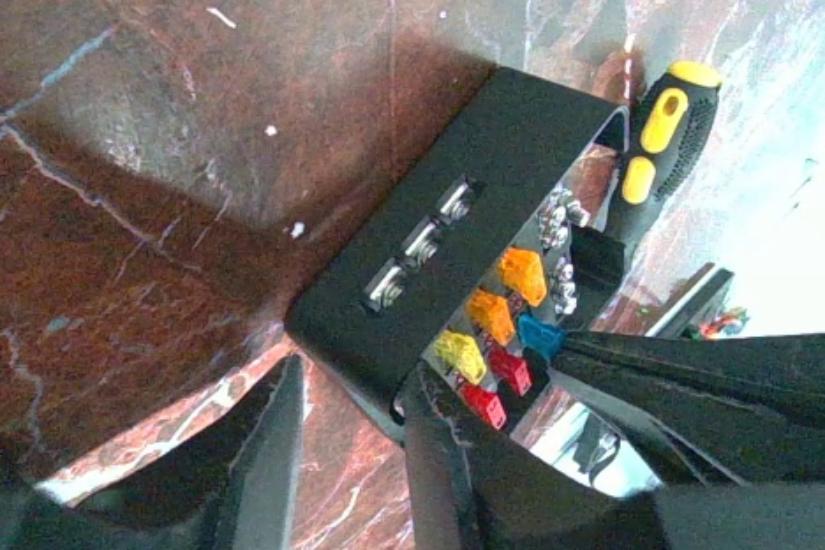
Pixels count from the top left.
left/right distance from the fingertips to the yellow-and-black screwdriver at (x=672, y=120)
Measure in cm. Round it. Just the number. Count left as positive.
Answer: -11
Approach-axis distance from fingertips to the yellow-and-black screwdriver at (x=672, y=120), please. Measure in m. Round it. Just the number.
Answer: 0.11
